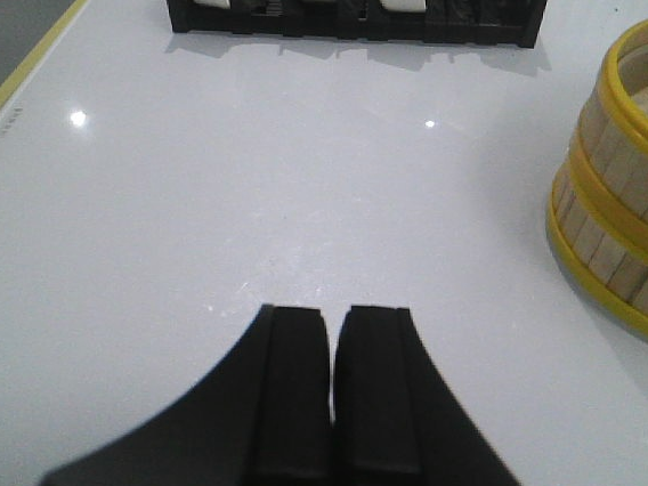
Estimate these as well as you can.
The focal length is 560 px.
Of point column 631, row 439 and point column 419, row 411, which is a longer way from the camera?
point column 631, row 439

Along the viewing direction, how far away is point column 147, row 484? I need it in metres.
0.065 m

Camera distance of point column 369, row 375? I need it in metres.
0.092 m

